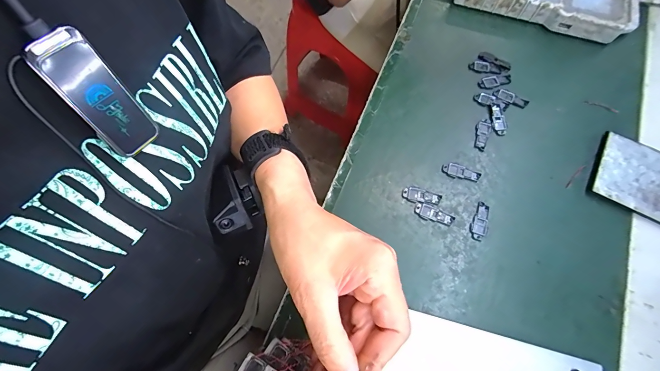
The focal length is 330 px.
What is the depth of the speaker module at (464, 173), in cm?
35.3
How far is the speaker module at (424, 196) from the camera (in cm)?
34.4
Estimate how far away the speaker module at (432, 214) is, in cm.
33.8
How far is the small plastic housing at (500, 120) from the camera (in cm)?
37.8
